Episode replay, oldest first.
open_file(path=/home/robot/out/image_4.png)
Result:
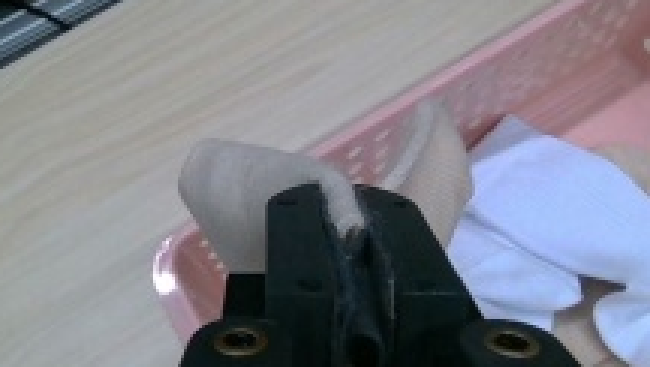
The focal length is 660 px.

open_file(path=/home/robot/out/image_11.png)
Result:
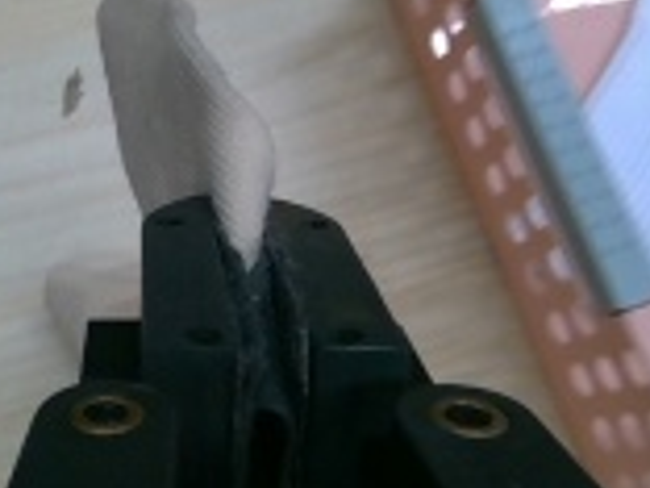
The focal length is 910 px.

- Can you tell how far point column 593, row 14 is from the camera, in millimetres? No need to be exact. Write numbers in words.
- Three hundred eighteen millimetres
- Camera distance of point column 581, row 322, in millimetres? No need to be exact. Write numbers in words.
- Two hundred fifty-four millimetres
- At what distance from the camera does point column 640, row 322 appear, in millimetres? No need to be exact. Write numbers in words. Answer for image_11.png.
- Two hundred five millimetres
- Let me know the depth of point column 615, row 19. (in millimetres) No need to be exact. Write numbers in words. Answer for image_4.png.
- Three hundred forty-four millimetres
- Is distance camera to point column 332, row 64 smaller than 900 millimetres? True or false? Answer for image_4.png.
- True
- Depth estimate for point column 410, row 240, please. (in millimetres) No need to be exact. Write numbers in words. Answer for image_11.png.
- Two hundred ninety millimetres
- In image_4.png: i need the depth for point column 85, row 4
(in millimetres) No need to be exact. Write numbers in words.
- One thousand two hundred twenty-seven millimetres
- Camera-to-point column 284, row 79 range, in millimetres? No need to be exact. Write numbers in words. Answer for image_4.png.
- Three hundred ninety millimetres
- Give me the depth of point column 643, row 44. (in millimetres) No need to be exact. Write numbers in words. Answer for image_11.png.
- Three hundred thirteen millimetres
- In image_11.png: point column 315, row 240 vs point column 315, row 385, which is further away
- Point column 315, row 240
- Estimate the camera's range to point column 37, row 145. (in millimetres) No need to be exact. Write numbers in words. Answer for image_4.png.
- Three hundred seventy-nine millimetres
